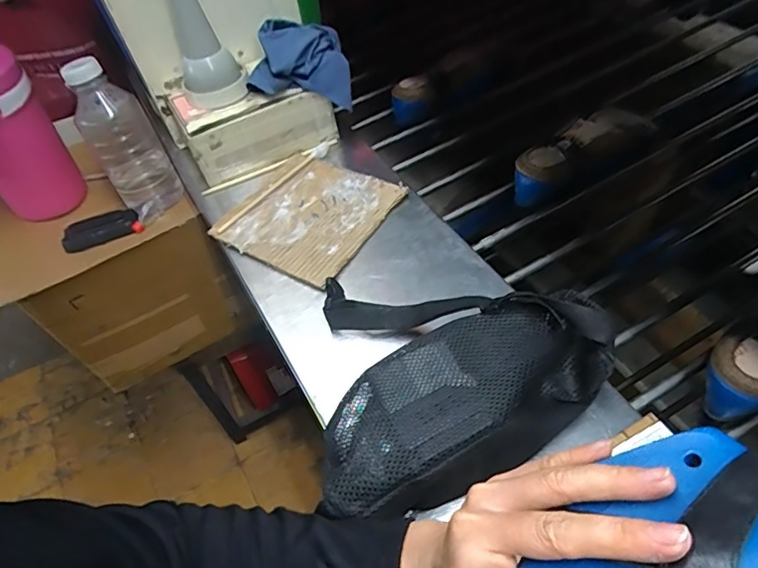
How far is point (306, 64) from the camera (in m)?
0.636
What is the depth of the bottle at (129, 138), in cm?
75.2
